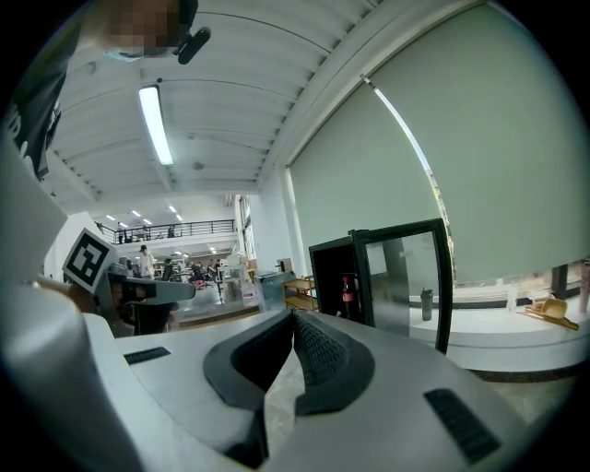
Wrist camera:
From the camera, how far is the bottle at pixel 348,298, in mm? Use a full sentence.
Relative to the camera, the bottle at pixel 348,298 sits at a depth of 687 millimeters.
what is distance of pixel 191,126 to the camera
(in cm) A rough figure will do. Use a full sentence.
In camera coordinates, pixel 191,126 has a depth of 142 centimeters.
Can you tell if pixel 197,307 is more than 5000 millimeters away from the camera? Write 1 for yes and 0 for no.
0
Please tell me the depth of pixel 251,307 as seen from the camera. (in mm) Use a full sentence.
Looking through the camera, pixel 251,307 is about 2523 millimeters away.
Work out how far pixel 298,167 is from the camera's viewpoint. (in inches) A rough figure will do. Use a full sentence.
From the viewpoint of this photo, pixel 298,167 is 88 inches away.
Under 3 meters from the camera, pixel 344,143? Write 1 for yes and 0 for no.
1
